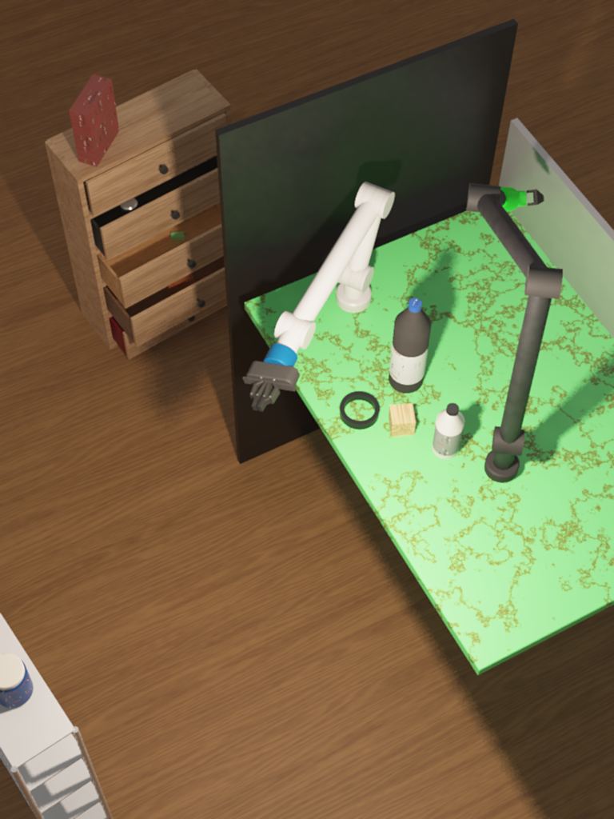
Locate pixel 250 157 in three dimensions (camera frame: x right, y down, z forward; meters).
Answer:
(-0.134, -0.600, 3.198)

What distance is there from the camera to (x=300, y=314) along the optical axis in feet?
10.520

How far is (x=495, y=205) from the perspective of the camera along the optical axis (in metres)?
2.923

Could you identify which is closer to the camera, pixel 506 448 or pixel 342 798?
pixel 506 448

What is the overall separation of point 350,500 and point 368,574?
0.867 feet

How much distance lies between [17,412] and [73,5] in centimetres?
198.3

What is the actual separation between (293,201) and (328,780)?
1.607 metres

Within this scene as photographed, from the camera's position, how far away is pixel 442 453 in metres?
3.235

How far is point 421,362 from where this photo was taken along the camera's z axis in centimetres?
326.4

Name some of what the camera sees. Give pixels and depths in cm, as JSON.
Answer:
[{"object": "bottle", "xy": [409, 348], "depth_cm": 319.7}]

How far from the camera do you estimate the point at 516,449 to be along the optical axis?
3.107 metres

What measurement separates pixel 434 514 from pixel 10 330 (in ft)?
6.600

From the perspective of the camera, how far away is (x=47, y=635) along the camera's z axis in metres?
3.992

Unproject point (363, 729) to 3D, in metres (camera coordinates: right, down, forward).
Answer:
(0.161, 0.913, 3.843)

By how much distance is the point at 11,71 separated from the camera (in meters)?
5.293

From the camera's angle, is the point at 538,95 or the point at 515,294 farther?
the point at 538,95

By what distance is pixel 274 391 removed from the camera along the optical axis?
10.187 ft

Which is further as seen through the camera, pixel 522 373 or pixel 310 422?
pixel 310 422
